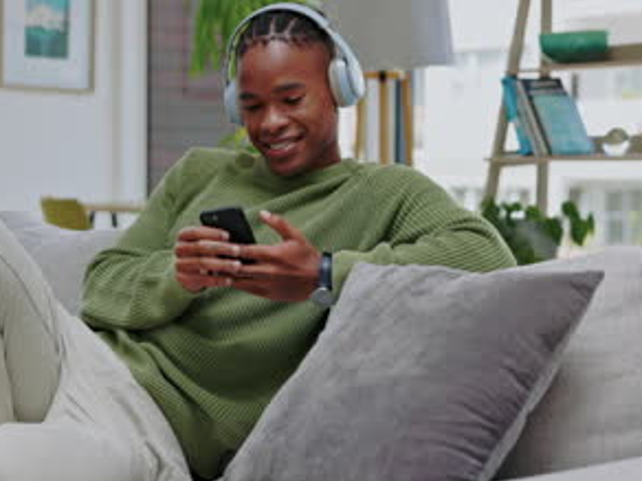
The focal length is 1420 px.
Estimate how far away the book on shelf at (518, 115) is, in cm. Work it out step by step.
Edges: (506, 75), (524, 155)
Real size ~ 28.4 cm
Apparent size = sqrt((524 - 506)**2 + (155 - 75)**2) = 82 px
Distance = focal length * real size / apparent size = 1420 * 28.4 / 82 = 491.8 cm
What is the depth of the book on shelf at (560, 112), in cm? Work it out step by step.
Edges: (537, 78), (572, 155)
Real size ~ 29.0 cm
Apparent size = sqrt((572 - 537)**2 + (155 - 78)**2) = 85 px
Distance = focal length * real size / apparent size = 1420 * 29.0 / 85 = 484.5 cm
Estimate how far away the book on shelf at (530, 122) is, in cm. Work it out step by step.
Edges: (518, 78), (543, 156)
Real size ~ 28.3 cm
Apparent size = sqrt((543 - 518)**2 + (156 - 78)**2) = 82 px
Distance = focal length * real size / apparent size = 1420 * 28.3 / 82 = 490.1 cm
